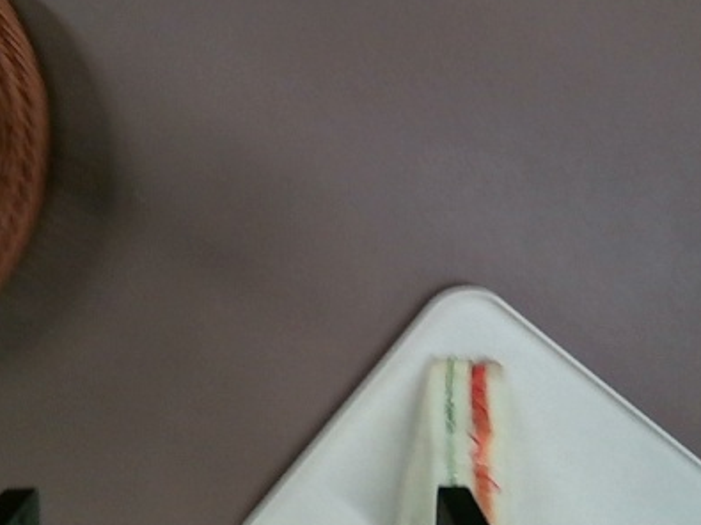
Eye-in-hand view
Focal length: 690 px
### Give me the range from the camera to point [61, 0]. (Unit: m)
0.439 m

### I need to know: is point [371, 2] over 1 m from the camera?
no

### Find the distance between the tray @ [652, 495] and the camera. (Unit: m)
0.485 m

